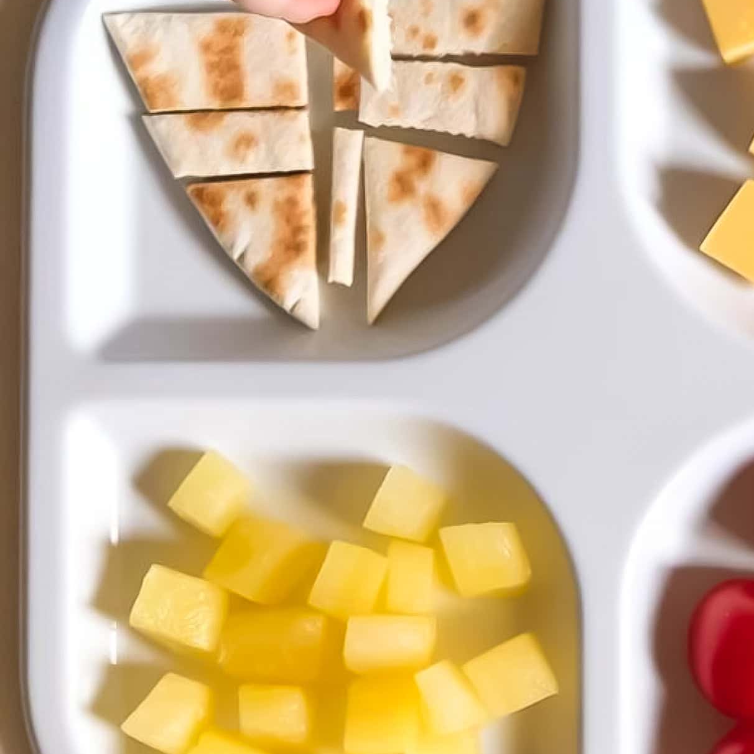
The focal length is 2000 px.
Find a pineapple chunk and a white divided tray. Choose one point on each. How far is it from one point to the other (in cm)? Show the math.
Pineapple chunk: at (262, 560), depth ≈ 41.9 cm
White divided tray: at (582, 298), depth ≈ 41.6 cm
Gap across the image ≈ 8.6 cm
Depth gap = 41.9 - 41.6 = 0.3 cm
Straight-line distance = √(gap across the image² + depth gap²) = √(8.6² + 0.3²) = 8.6 cm
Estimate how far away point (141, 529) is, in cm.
42.8
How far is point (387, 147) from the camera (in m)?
0.428
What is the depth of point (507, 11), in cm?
42.2
